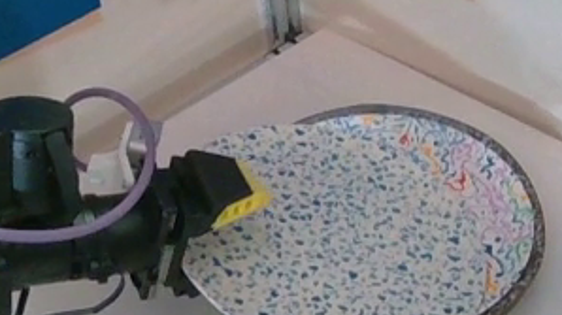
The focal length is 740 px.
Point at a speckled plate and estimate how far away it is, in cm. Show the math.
Pixel: (400, 231)
Opposite edges: (214, 235), (542, 235)
Apparent size = 542 - 214 = 328 px
Physical size: about 25.8 cm
Distance from the camera = focal length * physical size / apparent size = 740 * 25.8 / 328 = 58.2 cm
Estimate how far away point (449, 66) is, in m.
0.783
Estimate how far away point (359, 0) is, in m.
0.848
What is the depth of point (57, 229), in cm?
45.4
